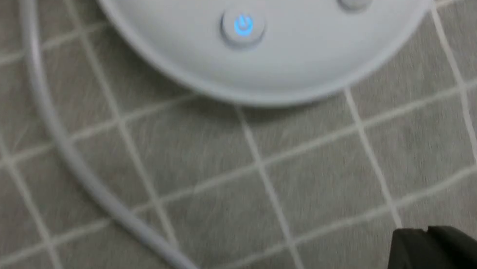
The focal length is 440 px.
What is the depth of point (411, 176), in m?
0.205
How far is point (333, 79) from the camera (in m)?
0.169
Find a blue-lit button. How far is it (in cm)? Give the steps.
Pixel: (240, 37)
Endpoints: (221, 27), (264, 27)
Span in pixels = 264 − 221 = 43 px
Actual span ≈ 1.6 cm
Distance = focal length × actual span / span in pixels = 440 × 1.6 / 43 = 16.4 cm
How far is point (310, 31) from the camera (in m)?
0.166
